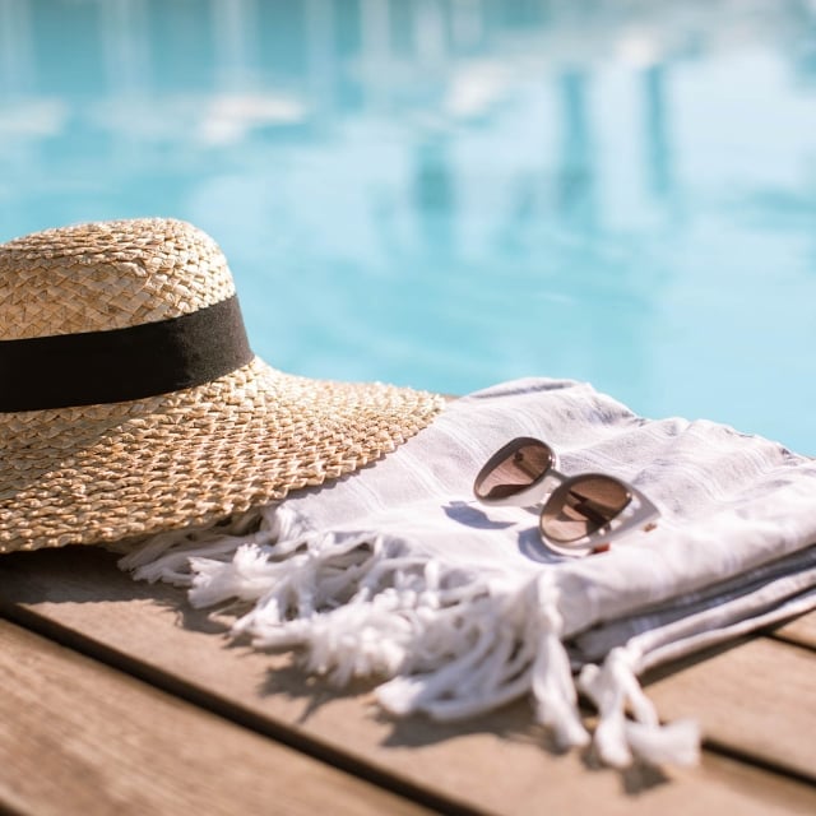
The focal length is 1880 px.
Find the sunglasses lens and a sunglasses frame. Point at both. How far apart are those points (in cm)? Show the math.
Sunglasses lens: pixel (583, 508), depth ≈ 125.7 cm
Sunglasses frame: pixel (559, 492), depth ≈ 127.0 cm
Difference in the image plane ≈ 1.8 cm
Depth difference = 127.0 - 125.7 = 1.3 cm
Straight-line distance = √(difference in the image plane² + depth difference²) = √(1.8² + 1.3²) = 2.2 cm
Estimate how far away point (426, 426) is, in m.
1.493
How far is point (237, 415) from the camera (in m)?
1.476
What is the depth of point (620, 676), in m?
1.110
